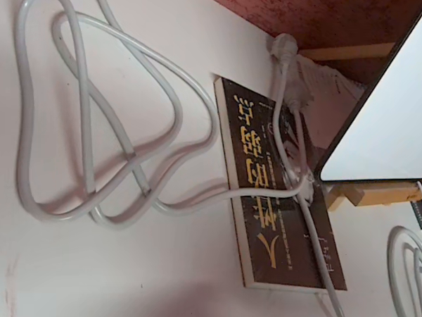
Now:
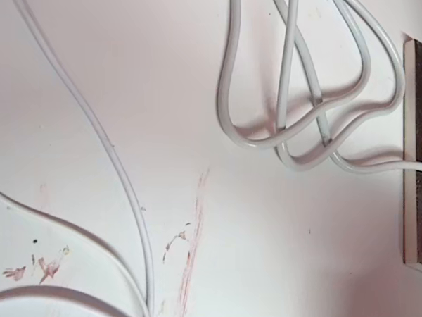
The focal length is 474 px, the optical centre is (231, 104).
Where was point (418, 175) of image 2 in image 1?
[244, 200]
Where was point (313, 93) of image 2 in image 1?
[125, 150]
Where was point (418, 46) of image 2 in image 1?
[226, 83]
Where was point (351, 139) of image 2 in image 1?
[171, 184]
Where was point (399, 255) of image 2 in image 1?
[239, 280]
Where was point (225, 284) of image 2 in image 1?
out of view
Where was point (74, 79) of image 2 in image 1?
out of view
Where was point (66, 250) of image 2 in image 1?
out of view
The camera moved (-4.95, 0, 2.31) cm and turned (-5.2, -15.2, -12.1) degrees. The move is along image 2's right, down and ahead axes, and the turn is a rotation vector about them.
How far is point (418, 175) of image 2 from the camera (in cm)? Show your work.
Match in image 1: (244, 200)
Lens distortion: small, but non-square pixels can throw off triangulation
Estimated depth ≈ 41.8 cm
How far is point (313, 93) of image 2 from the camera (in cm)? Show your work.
Match in image 1: (125, 150)
Lens distortion: small
Without the rotation = (125, 150) rotated by (5.2, 15.2, 12.1) degrees = (249, 97)
Disparity in x = 249 - 313 = -64 px
Pixels from centre = 249 - 231 = 18 px
Depth = (focal length * move right - pixels from centre * move ahead) / disparity = (474 * (-4.95) - 18 * 2.31) / (-64) = (-2346.3 - 41.58) / (-64) = -2387.88 / (-64) = 37.3 cm
